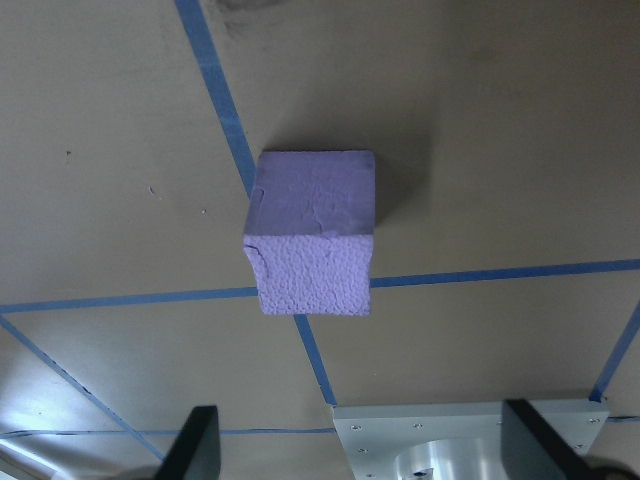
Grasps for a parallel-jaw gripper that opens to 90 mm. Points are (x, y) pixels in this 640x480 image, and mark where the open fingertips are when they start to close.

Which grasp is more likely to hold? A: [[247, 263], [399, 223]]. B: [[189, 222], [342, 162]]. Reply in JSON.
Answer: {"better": "A", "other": "slips"}

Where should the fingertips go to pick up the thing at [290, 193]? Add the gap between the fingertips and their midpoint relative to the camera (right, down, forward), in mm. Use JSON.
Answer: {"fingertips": [[232, 193], [386, 265]], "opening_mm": 89, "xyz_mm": [-5, -4, 230]}

